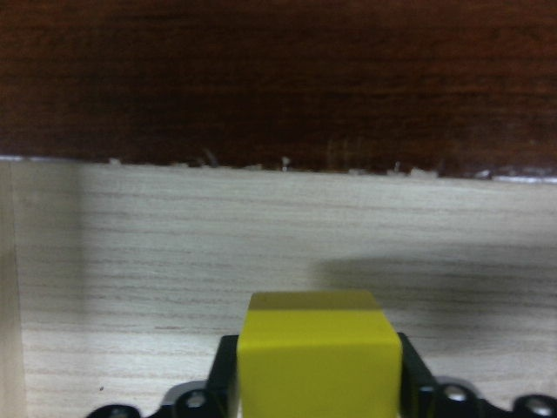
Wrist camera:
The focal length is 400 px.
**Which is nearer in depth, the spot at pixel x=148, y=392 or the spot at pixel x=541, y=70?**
Closer: the spot at pixel x=541, y=70

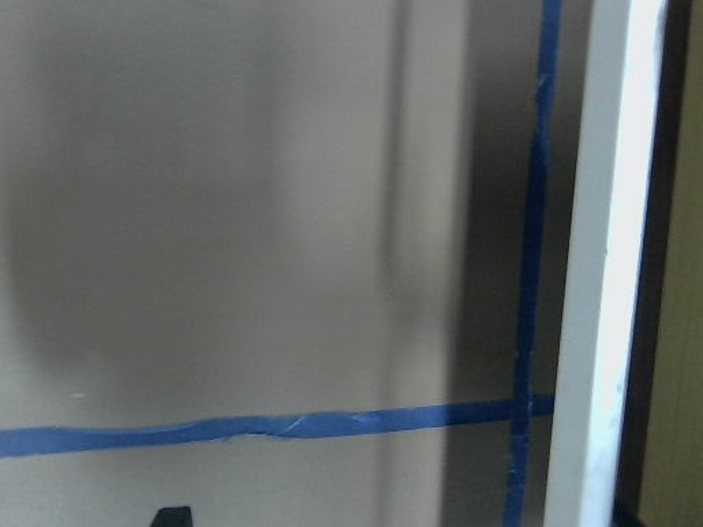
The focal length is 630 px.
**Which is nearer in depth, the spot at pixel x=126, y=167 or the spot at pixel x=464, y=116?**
Closer: the spot at pixel x=126, y=167

